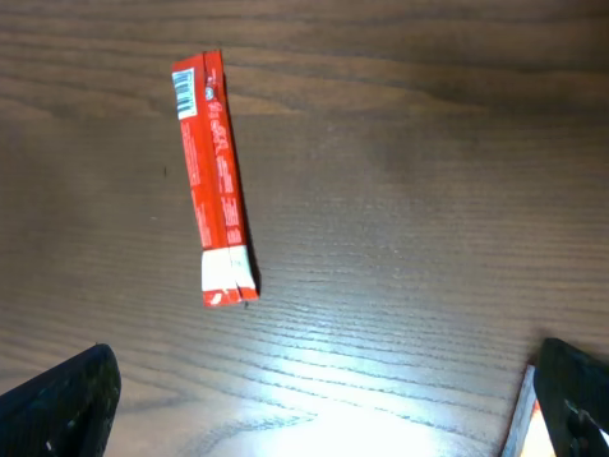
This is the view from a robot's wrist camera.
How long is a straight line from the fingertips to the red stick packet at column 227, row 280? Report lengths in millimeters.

About 168 mm

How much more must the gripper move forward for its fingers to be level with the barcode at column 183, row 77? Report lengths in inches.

About 8.0 in

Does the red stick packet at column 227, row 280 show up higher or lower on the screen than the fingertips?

Higher

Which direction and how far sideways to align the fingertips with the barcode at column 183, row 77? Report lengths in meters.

Left 0.087 m

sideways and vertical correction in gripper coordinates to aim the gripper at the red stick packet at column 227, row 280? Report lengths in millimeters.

Left 57 mm / down 63 mm

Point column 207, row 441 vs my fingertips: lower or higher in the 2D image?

Lower

